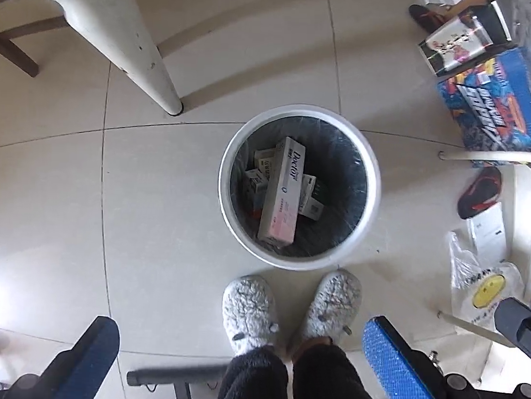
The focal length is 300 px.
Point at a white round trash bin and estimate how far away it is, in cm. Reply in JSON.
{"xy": [338, 155], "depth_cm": 48.5}
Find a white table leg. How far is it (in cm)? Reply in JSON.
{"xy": [93, 6], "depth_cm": 19.3}
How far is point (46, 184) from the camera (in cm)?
67.0
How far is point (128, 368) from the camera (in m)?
0.733
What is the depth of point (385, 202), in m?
0.692
